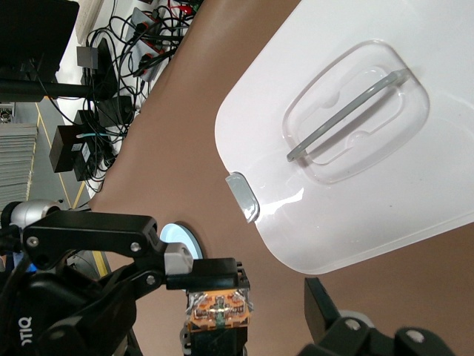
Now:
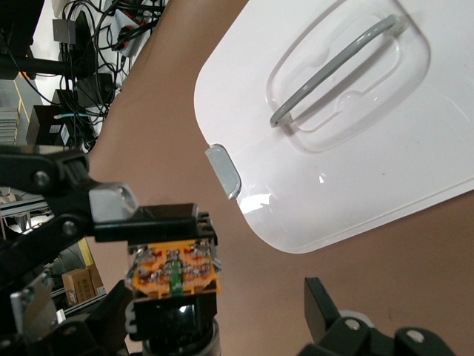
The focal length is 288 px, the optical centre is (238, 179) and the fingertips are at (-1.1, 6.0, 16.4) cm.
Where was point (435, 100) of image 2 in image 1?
[434, 143]
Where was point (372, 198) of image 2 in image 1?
[380, 227]
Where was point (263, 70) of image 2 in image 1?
[279, 108]
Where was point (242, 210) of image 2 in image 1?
[260, 233]
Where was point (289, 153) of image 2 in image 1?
[304, 183]
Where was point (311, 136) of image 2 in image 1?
[324, 169]
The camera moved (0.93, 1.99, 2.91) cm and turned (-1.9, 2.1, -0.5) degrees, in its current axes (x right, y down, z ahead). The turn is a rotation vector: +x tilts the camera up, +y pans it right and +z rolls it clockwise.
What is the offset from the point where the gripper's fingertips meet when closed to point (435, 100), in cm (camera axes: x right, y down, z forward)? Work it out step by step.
Same point in image 1: (434, 143)
Lens distortion: small
Corrected for the turn = (434, 143) rotated by (1.9, -2.1, 0.5) degrees = (420, 136)
Parallax in y = 136 - 100 = 36 px
Pixels from centre = 136 - 179 = -43 px
Depth = (focal length × move down - pixels from centre × move ahead) / parallax = (288 × 1.99 - (-43) × 2.91) / 36 = (573.12 - (-125.13)) / 36 = 698.25 / 36 = 19.4 cm
Right of the camera ≈ 13.4 cm
Down from the camera ≈ -5.4 cm
From the fingertips = (right, down, depth) - fingertips = (13.4, -5.4, 19.4) - (-1.1, 6.0, 16.4) = (14.5, -11.4, 3.0) cm
Between the fingers? no
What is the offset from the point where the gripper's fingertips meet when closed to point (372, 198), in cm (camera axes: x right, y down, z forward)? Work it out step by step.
Same point in image 1: (380, 227)
Lens distortion: small
Corrected for the turn = (380, 227) rotated by (1.9, -2.1, 0.5) degrees = (366, 218)
Parallax in y = 218 - 198 = 20 px
Pixels from centre = 218 - 179 = 39 px
Depth = (focal length × move down - pixels from centre × move ahead) / parallax = (288 × 1.99 - 39 × 2.91) / 20 = (573.12 - 113.49) / 20 = 459.63 / 20 = 23.0 cm
Right of the camera = (x - centre x) × depth / focal length = (372 - 238) × 23.0 / 288 = 10.7 cm
Down from the camera = (y - centre y) × depth / focal length = (198 - 179) × 23.0 / 288 = 1.5 cm
From the fingertips = (right, down, depth) - fingertips = (10.7, 1.5, 23.0) - (-1.1, 6.0, 16.4) = (11.8, -4.5, 6.6) cm
Between the fingers? no
